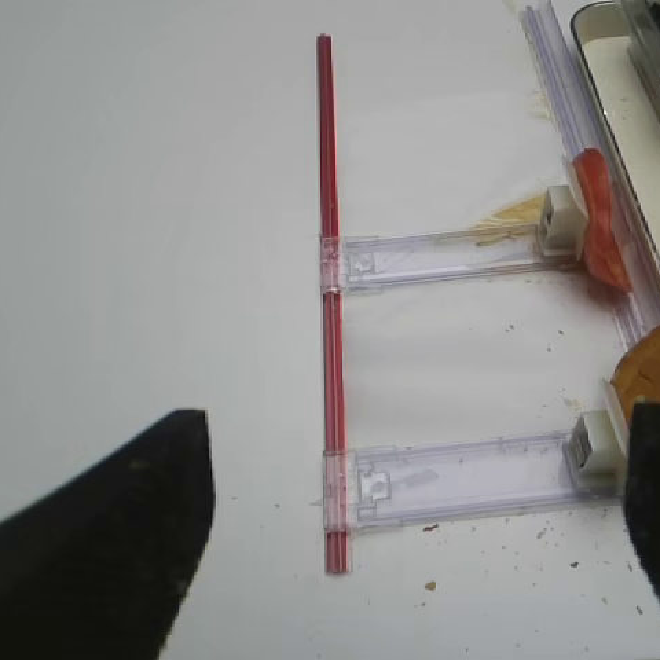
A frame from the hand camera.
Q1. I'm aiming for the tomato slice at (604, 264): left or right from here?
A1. Right

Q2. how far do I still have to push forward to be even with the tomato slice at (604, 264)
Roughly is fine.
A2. Around 24 cm

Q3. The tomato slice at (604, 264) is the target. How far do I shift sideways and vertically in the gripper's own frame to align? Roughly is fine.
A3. Right by 10 cm and down by 4 cm

